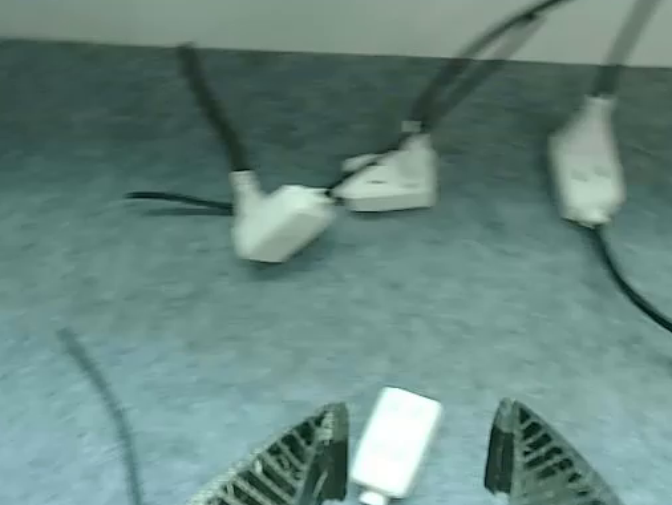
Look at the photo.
<question>To swap the places of the angled plug and the white block seen at (391,186), which way in the image must the angled plug move, right or left?
1. right
2. left</question>
<answer>1</answer>
<question>After a horizontal flip of the picture, would the white block seen at (391,186) sit further to the left or right than the angled plug?
1. right
2. left</question>
<answer>2</answer>
